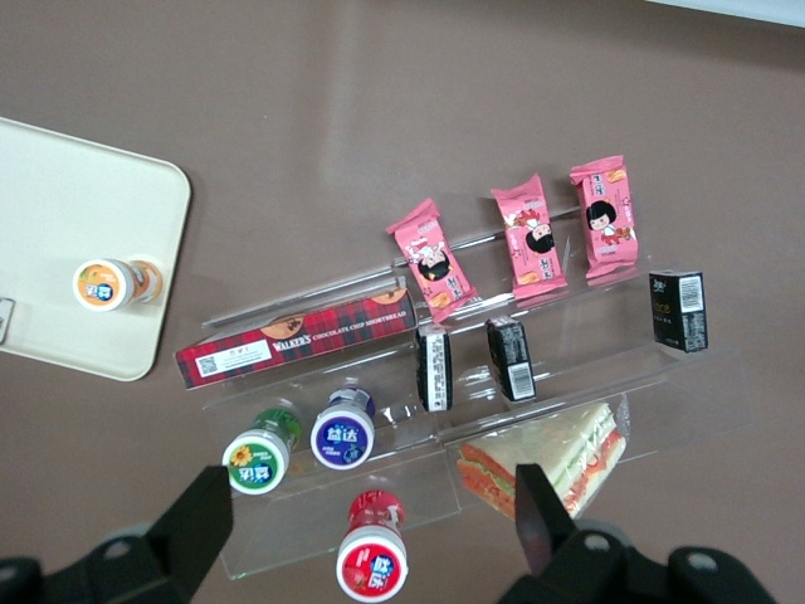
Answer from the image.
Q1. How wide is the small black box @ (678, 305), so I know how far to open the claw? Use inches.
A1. Around 1.9 in across.

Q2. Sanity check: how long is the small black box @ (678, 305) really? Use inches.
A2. It comes to about 2.9 in.

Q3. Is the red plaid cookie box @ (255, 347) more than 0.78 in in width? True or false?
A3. true

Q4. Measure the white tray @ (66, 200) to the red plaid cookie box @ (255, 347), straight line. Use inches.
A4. About 12.4 in.

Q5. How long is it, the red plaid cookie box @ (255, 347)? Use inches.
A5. Around 9.3 in, longest side.

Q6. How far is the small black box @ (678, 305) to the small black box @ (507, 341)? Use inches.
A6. It comes to 6.4 in.

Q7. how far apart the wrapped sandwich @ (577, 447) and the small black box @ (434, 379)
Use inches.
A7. Roughly 5.3 in in a straight line.

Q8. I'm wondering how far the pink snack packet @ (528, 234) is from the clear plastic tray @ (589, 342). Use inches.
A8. It comes to 6.8 in.

